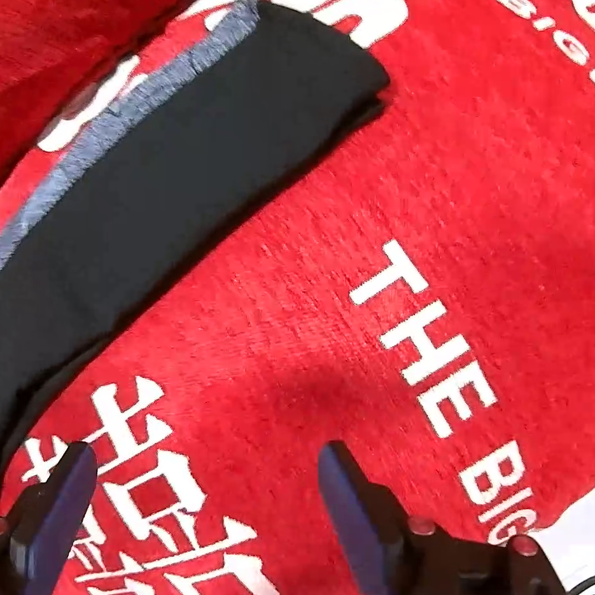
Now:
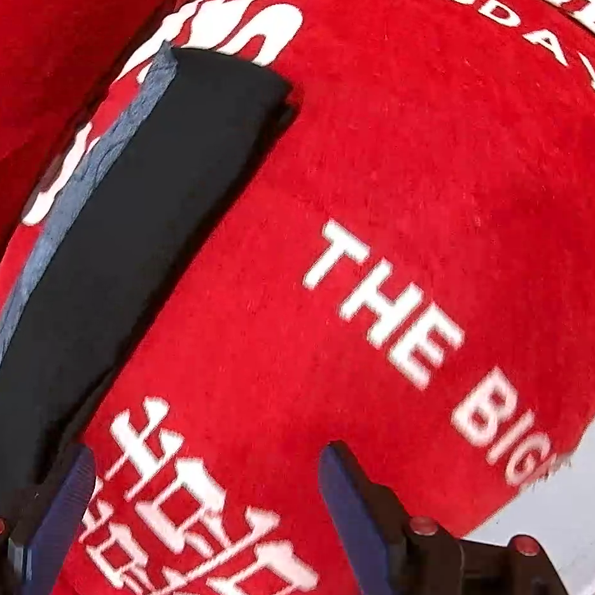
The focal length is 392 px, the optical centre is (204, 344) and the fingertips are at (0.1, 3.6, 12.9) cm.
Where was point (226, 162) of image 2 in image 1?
[294, 140]
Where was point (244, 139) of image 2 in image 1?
[321, 121]
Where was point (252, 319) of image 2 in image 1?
[279, 323]
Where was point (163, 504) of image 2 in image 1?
[135, 490]
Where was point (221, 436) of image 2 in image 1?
[214, 438]
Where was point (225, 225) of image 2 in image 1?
[274, 209]
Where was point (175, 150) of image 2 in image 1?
[235, 110]
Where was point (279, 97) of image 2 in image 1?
[371, 87]
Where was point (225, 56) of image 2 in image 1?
[319, 23]
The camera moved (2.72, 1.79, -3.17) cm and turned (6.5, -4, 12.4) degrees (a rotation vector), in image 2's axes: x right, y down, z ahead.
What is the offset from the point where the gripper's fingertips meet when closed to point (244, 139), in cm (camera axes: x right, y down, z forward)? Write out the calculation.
Match in image 1: (321, 121)
Lens distortion: too large to triangulate
Depth by eye ~ 23.0 cm
Right of the camera ~ 2.6 cm
Down from the camera ~ -13.4 cm
Offset = (right, down, depth) - fingertips = (2.6, -13.4, 23.0) - (0.1, 3.6, 12.9) = (2.5, -17.0, 10.1) cm
Between the fingers? no
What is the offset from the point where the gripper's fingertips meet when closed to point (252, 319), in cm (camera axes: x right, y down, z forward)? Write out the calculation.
Match in image 1: (279, 323)
Lens distortion: small
Without the rotation = (279, 323) rotated by (-6.5, 4, -12.4) degrees = (306, 348)
Parallax in x = 306 - 252 = 54 px
Pixels from centre = 306 - 204 = 102 px
Depth = (focal length * move right - pixels from centre * move ahead) / parallax = (392 * 2.72 - 102 * (-3.17)) / 54 = (1066.24 - (-323.34)) / 54 = 1389.58 / 54 = 25.7 cm
Right of the camera = (x - centre x) * depth / focal length = (252 - 204) * 25.7 / 392 = 3.1 cm
Down from the camera = (y - centre y) * depth / focal length = (319 - 344) * 25.7 / 392 = -1.6 cm
Offset = (right, down, depth) - fingertips = (3.1, -1.6, 25.7) - (0.1, 3.6, 12.9) = (3.0, -5.2, 12.8) cm
Between the fingers? no
